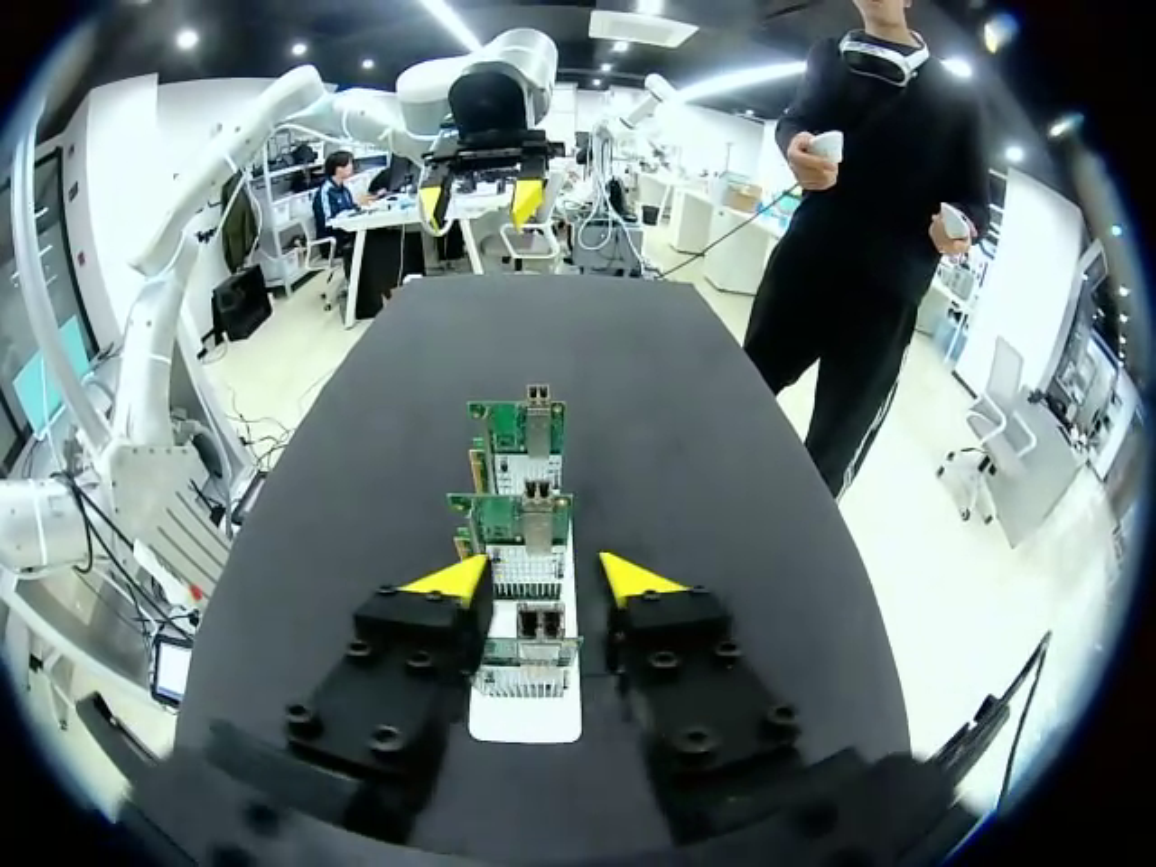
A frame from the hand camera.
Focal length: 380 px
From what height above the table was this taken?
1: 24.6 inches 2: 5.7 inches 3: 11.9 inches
3
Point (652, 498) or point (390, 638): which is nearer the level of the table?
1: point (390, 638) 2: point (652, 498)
2
